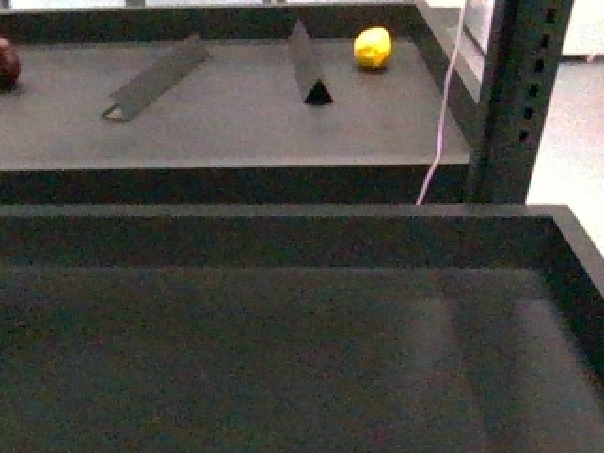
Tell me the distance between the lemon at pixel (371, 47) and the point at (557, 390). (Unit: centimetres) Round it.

86 centimeters.

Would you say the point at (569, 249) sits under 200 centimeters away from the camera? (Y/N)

Y.

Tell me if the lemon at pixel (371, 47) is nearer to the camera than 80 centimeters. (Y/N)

N.

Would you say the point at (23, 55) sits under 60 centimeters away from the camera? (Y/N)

N.

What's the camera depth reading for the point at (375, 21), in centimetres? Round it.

158 centimeters.

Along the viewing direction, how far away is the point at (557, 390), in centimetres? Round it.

70 centimeters.

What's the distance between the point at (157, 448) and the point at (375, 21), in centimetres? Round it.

117 centimeters.

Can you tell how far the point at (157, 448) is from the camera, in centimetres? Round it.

61 centimeters.

